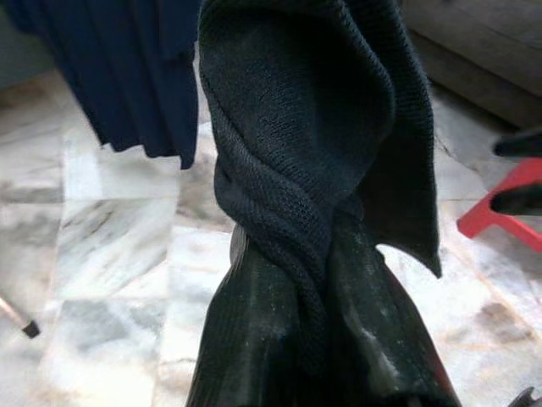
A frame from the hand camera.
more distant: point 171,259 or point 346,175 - Point 171,259
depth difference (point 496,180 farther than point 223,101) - 0.965 m
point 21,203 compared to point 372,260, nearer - Point 372,260
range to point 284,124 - 0.069 m
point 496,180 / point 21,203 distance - 1.421 m
